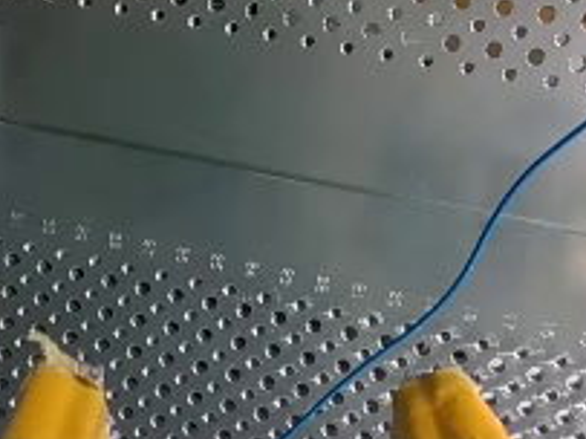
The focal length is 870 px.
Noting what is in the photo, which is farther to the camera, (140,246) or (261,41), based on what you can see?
(140,246)

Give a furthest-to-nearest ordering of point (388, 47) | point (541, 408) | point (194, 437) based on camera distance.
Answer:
point (194, 437) → point (541, 408) → point (388, 47)

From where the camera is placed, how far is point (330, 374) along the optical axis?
1.589 ft

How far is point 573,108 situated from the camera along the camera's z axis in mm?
436

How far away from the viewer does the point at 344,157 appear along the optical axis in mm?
457

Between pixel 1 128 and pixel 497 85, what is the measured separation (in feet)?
0.87

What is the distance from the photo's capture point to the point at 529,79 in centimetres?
43.5

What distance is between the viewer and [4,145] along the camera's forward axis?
48.1cm

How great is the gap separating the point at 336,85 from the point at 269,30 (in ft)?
0.14

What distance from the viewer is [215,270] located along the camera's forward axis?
18.90 inches

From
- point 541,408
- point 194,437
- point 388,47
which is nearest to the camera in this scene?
point 388,47

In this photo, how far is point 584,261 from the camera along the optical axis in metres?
0.45

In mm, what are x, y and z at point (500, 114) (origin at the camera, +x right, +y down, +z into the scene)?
(102, -52, 441)

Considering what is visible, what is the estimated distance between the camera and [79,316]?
498 millimetres

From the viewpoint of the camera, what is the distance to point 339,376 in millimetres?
484

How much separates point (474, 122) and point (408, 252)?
0.244ft

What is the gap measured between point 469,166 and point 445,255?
0.05 meters

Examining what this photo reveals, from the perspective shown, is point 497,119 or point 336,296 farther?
point 336,296

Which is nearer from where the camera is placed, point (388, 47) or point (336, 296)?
point (388, 47)

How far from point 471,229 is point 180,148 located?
6.28 inches

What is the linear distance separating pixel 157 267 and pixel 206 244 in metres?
0.03

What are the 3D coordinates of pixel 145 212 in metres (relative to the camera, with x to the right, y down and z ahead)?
(-0.082, -0.004, 0.479)

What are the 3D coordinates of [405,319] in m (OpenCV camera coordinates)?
(0.061, 0.054, 0.471)
